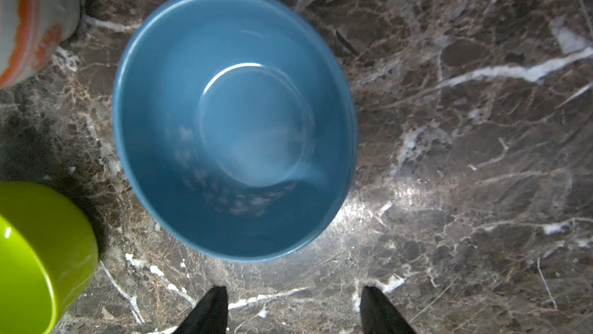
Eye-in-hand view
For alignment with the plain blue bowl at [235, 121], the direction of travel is left.
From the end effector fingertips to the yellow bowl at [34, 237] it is 16.4 centimetres.
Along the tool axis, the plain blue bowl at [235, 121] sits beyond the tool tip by 7.6 centimetres.
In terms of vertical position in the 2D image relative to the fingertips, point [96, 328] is further down.
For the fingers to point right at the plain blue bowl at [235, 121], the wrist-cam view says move up.
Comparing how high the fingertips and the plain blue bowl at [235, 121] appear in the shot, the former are lower.
